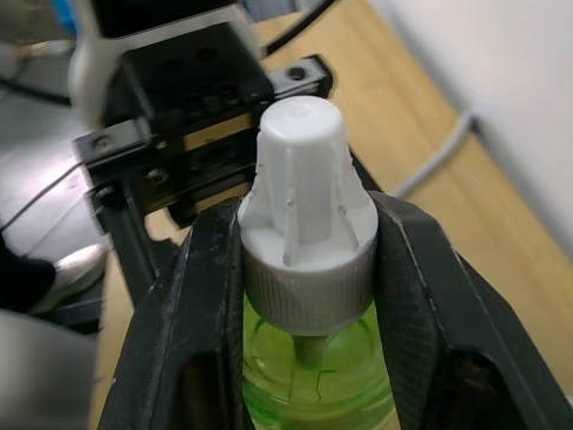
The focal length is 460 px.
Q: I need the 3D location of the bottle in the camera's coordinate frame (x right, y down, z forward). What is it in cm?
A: (1.1, 4.5, 9.8)
